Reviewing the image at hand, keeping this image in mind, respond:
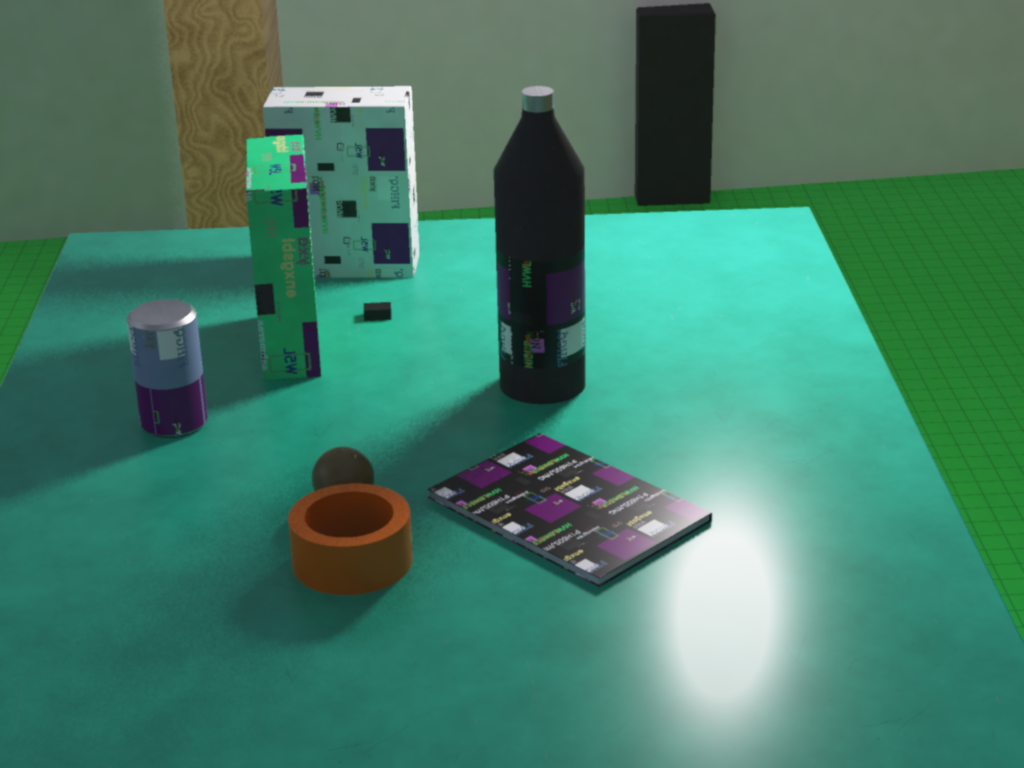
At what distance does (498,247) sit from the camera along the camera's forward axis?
180.4cm

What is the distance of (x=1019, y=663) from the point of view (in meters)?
1.446

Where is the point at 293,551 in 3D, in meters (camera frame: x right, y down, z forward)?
(-0.185, 0.142, 1.568)

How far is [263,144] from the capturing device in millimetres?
1937

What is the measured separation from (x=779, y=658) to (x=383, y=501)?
0.370 meters

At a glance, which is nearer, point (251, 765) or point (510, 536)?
point (251, 765)

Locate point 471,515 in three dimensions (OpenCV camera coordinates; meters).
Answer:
(-0.036, 0.118, 1.655)

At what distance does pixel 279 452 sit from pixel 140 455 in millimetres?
133

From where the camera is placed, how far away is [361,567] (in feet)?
5.059

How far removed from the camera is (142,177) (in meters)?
4.487

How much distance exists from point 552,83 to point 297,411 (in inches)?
110.16

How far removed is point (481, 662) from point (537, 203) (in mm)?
489

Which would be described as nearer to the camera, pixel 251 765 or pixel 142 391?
pixel 251 765

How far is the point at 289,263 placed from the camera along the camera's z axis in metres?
1.855

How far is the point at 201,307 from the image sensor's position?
207.7cm

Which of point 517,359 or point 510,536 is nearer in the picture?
point 510,536

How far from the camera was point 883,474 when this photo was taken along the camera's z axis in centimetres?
171.2

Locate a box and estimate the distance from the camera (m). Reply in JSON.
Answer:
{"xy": [282, 257], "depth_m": 1.851}
